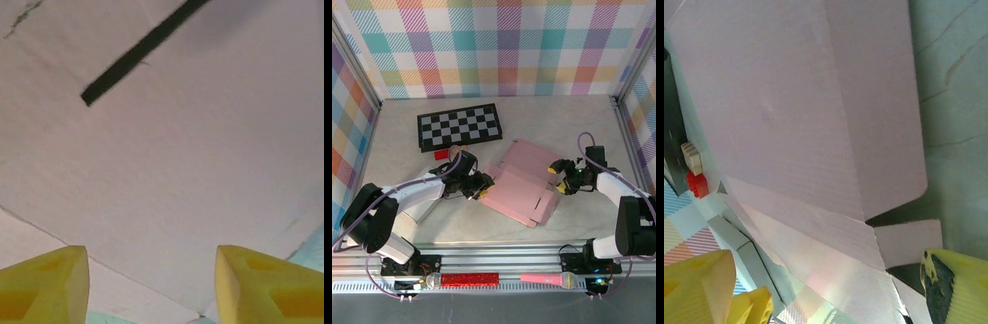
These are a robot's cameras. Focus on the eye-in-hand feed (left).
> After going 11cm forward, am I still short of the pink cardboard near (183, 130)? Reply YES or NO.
NO
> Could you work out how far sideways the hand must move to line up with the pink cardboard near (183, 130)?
right: 0.015m
